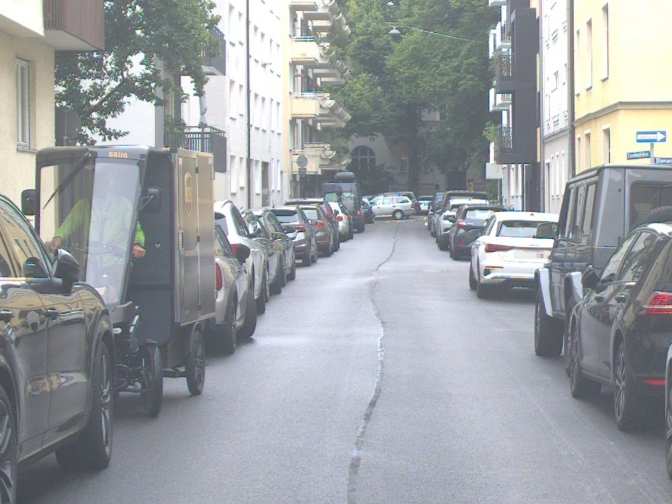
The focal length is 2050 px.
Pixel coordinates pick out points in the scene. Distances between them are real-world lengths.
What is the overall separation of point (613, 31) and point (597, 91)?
527 cm

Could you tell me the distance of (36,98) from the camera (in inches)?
1352

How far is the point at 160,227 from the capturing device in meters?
15.9

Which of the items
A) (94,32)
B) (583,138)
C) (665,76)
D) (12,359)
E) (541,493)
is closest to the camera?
(12,359)

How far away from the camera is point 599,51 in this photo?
63.5 m

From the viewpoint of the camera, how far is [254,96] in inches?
3116

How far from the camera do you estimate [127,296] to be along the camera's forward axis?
1519 centimetres

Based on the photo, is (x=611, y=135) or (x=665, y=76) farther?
(x=611, y=135)

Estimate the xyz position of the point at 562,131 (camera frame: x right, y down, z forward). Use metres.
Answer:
(8.56, -4.53, 76.98)

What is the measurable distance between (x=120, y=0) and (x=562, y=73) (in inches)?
1644

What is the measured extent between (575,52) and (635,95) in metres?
19.3

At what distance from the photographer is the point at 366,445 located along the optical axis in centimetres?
1306

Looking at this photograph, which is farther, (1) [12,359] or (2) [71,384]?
(2) [71,384]

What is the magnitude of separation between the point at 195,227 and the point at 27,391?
6.51 m

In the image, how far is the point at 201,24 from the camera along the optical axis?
130 feet

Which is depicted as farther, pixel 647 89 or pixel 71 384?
pixel 647 89

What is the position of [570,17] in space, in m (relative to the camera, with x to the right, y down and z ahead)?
(8.53, -8.50, 74.37)

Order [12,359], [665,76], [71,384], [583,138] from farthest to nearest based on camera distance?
[583,138], [665,76], [71,384], [12,359]

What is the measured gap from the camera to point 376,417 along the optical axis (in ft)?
48.7

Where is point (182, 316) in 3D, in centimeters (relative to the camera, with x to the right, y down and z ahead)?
(-120, 50, 1599)

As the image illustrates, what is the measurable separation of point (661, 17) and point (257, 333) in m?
29.9

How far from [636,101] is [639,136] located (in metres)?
0.88

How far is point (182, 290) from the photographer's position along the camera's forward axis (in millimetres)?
15968
